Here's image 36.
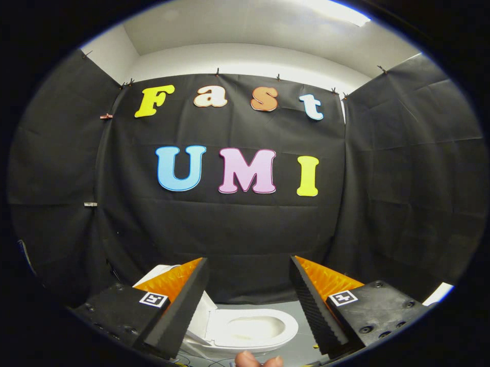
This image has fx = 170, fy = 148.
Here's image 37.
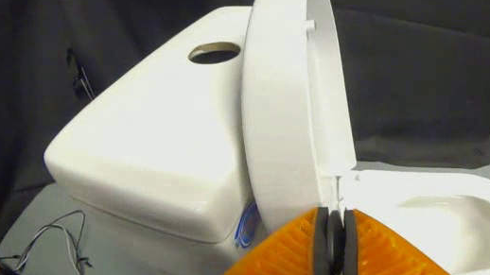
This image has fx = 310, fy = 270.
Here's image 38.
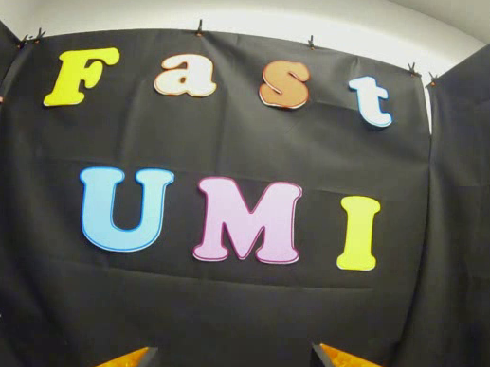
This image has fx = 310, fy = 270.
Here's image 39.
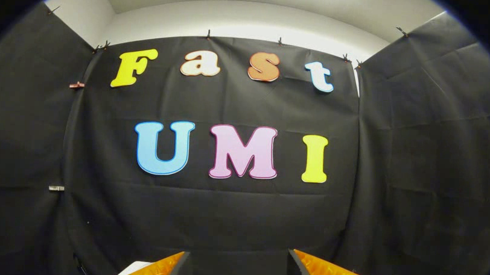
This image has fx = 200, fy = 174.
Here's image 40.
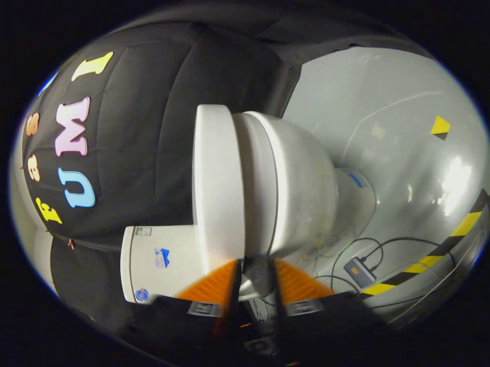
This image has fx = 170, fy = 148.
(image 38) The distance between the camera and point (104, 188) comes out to 99.0 centimetres.
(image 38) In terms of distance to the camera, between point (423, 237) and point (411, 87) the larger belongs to point (411, 87).
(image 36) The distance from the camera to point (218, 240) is 95.7 centimetres.
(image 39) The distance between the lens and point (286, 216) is 94.8 centimetres.
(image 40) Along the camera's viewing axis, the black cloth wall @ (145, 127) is 57.5 centimetres out.
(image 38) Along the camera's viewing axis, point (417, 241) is 108.0 centimetres out.
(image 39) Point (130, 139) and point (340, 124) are 124.3 centimetres apart.
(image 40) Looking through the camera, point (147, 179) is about 74.5 centimetres away.
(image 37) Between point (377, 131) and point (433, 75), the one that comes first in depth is point (433, 75).
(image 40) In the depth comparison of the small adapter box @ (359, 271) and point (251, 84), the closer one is the small adapter box @ (359, 271).
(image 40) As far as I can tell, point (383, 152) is 28.0 centimetres from the camera.
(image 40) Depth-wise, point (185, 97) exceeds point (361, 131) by 23.7 centimetres.
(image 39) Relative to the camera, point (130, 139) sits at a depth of 95.9 centimetres.
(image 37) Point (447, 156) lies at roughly 100.7 centimetres from the camera.
